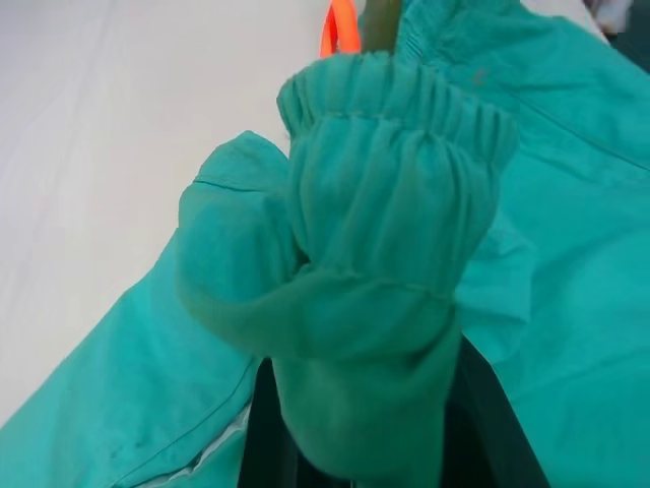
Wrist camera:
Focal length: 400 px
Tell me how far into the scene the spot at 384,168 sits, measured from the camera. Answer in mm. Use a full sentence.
The camera sees the spot at 384,168 at a depth of 60 millimetres.

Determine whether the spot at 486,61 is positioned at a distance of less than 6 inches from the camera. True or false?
False

